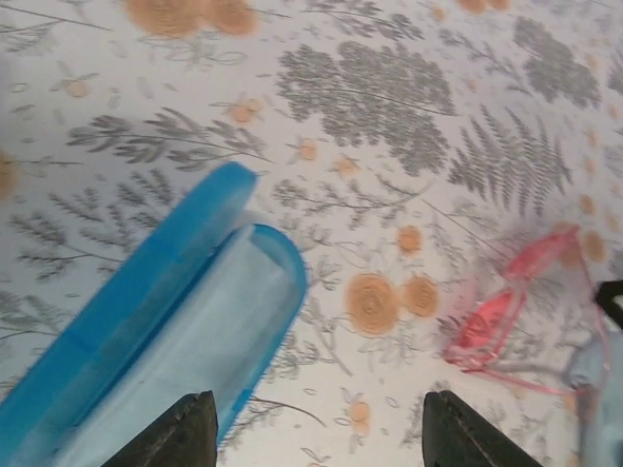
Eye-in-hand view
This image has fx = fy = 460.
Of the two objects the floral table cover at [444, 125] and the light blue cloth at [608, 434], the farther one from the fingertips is the light blue cloth.
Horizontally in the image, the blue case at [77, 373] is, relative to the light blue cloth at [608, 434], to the left.
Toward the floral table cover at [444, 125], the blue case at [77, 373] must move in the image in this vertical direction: up.
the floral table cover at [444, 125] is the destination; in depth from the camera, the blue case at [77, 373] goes farther
